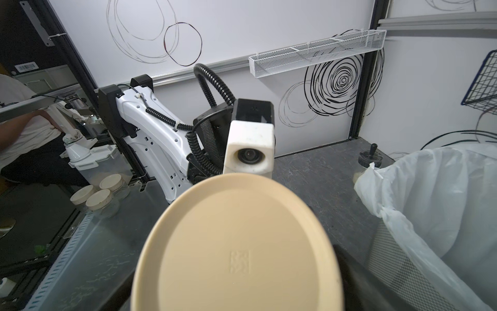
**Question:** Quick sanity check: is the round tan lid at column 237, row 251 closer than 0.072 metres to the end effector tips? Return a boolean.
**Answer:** True

